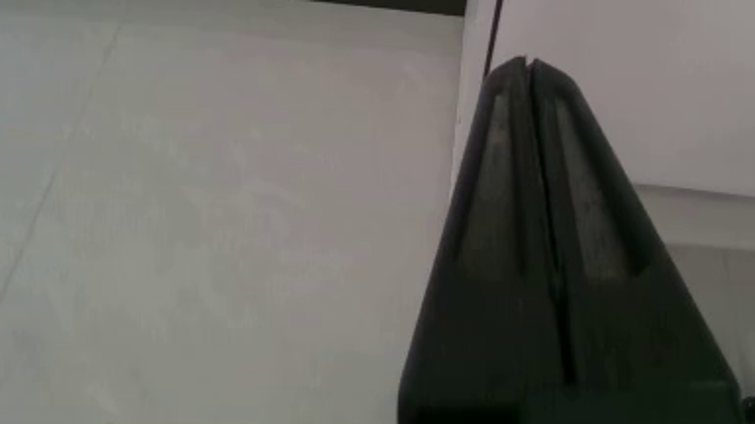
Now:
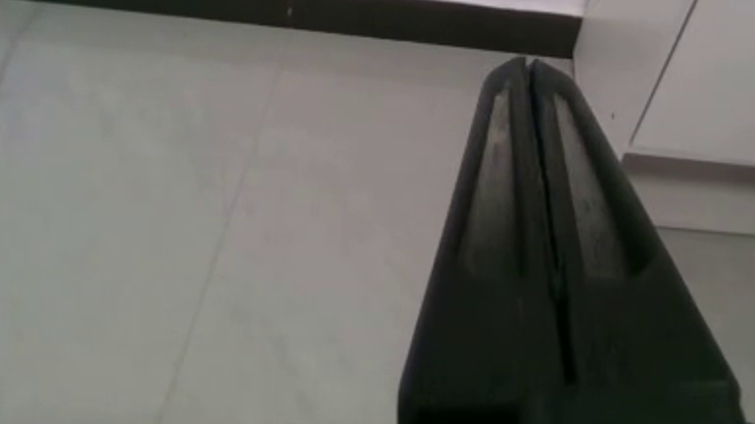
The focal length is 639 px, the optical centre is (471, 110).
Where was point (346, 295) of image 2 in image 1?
[154, 312]
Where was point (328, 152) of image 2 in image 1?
[158, 137]
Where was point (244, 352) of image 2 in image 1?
[25, 381]
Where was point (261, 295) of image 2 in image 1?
[55, 312]
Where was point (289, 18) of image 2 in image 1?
out of view
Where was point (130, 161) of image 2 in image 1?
out of view
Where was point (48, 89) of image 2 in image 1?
out of view
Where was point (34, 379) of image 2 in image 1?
out of view
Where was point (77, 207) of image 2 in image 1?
out of view
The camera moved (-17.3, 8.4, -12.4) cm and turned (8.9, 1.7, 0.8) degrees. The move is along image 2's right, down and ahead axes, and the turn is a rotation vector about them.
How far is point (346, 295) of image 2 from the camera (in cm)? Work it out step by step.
Same point in image 1: (154, 312)
Lens distortion: small
Corrected for the turn = (154, 312) rotated by (-8.9, -1.7, -0.8) degrees = (112, 437)
Parallax in x = 112 - 346 = -234 px
Pixels from centre = 112 - 471 = -359 px
Depth = (focal length * move right - pixels from centre * move ahead) / parallax = (639 * (-17.3) - (-359) * (-12.4)) / (-234) = (-11054.7 - 4451.6) / (-234) = -15506.3 / (-234) = 66.3 cm
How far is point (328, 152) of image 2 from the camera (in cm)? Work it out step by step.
Same point in image 1: (158, 137)
Lens distortion: small
Corrected for the turn = (158, 137) rotated by (-8.9, -1.7, -0.8) degrees = (129, 244)
Parallax in x = 129 - 328 = -199 px
Pixels from centre = 129 - 471 = -342 px
Depth = (focal length * move right - pixels from centre * move ahead) / parallax = (639 * (-17.3) - (-342) * (-12.4)) / (-199) = (-11054.7 - 4240.8) / (-199) = -15295.5 / (-199) = 76.9 cm
